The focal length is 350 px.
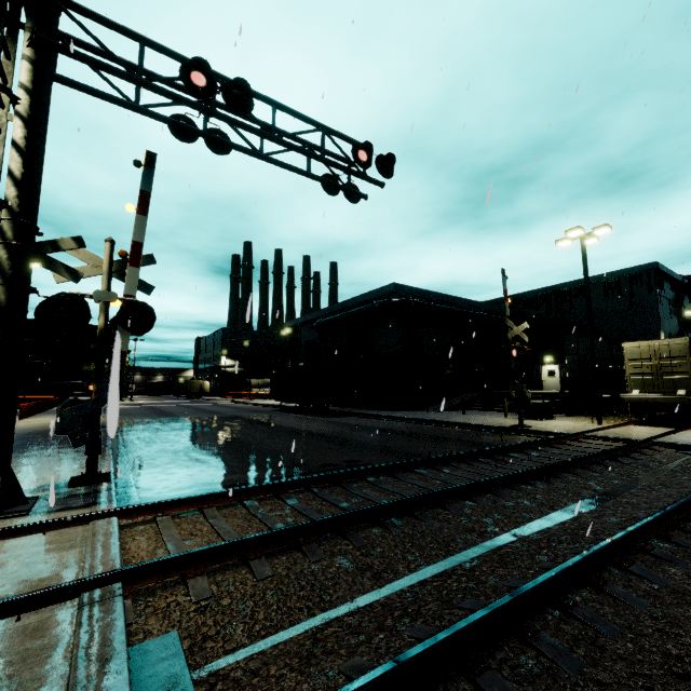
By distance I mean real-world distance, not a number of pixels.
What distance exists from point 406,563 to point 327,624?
1433mm

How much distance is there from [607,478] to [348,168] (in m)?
9.95

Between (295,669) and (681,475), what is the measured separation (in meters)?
10.0

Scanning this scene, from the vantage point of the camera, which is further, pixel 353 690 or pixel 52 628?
pixel 52 628

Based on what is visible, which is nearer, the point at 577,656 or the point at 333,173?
the point at 577,656

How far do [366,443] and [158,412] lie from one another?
965 inches

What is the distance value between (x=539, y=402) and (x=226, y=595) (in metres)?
20.0

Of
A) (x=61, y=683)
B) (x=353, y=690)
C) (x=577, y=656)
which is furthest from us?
(x=577, y=656)

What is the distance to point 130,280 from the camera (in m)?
7.79

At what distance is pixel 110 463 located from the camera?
8.63m

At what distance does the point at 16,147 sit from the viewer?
5.73m

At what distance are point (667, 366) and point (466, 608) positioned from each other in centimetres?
1965

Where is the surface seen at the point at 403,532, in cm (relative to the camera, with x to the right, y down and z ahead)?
(82, 265, 489)

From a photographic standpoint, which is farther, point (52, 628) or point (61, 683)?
point (52, 628)

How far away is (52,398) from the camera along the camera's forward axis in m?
32.4

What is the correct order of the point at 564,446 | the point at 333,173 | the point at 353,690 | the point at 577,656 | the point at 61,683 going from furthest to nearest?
the point at 564,446
the point at 333,173
the point at 577,656
the point at 61,683
the point at 353,690

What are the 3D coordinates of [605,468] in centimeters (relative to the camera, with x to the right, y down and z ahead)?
(658, 311, 876)

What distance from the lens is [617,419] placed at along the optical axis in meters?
21.4

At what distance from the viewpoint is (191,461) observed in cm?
1023

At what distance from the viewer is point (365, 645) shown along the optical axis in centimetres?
275

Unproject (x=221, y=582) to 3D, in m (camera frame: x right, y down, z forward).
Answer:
(-1.29, 2.48, 3.62)

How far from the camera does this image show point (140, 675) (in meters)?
2.53

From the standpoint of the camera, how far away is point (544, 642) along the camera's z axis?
2670 mm
